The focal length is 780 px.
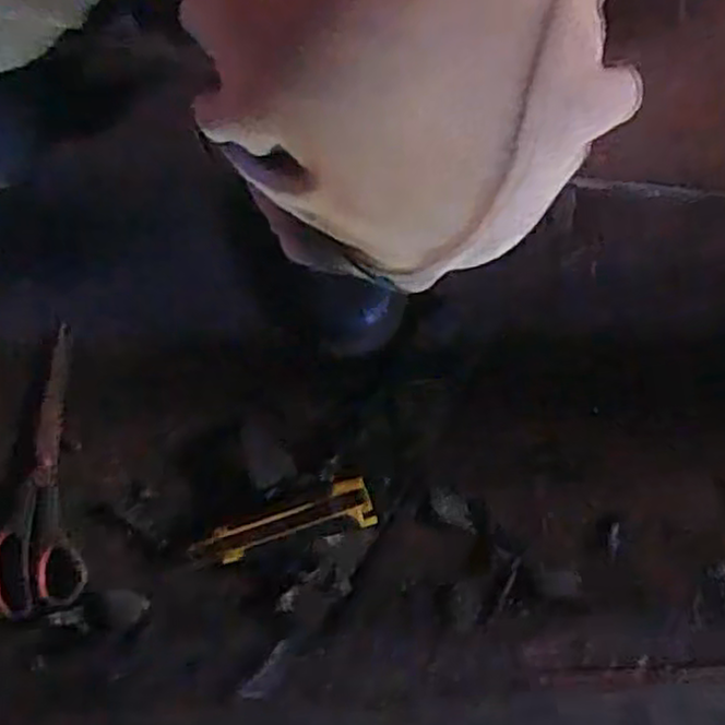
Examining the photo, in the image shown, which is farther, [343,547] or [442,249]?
[343,547]

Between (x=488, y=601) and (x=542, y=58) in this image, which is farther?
(x=488, y=601)

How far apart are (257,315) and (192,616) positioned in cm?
24.5

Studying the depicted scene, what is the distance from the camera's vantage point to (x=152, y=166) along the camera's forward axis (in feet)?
2.115

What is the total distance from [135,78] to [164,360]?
238 mm

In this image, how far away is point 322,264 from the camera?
0.427 meters

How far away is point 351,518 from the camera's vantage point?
0.592 m

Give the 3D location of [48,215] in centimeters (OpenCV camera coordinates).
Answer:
(-26.4, -12.4, 63.8)

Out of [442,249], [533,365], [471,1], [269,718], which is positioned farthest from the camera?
[533,365]

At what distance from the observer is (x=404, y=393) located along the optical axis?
1.978 ft

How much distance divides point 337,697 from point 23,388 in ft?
1.148

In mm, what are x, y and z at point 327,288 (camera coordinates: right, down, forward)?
(-29, -59, 624)

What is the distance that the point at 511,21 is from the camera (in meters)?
0.219

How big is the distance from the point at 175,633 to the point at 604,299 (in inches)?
17.07

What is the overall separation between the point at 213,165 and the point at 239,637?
1.241 feet

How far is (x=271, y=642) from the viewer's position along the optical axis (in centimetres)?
57.8

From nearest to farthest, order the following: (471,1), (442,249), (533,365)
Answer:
(471,1) → (442,249) → (533,365)

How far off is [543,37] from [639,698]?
52.9 cm

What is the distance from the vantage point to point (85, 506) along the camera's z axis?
0.608 metres

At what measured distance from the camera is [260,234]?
0.637m

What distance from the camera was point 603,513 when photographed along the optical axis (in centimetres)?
62.2

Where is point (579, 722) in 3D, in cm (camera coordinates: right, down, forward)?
(16.4, 27.2, 59.6)
